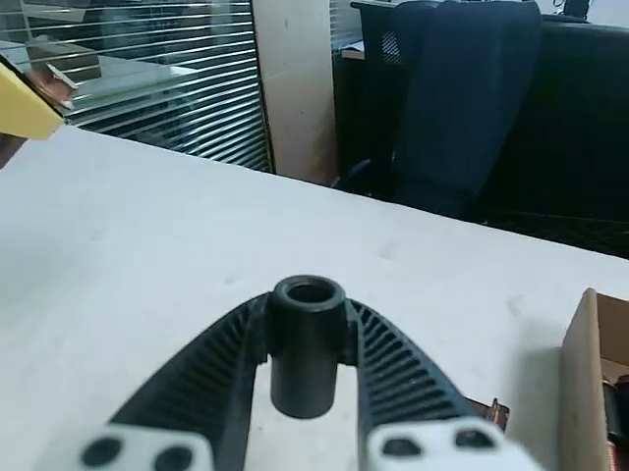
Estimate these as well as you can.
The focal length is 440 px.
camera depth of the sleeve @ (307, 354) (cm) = 12.1
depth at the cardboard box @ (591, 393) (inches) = 8.4
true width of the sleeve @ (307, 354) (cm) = 2.1
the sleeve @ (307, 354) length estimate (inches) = 1.7
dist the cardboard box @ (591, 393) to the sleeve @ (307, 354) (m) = 0.169
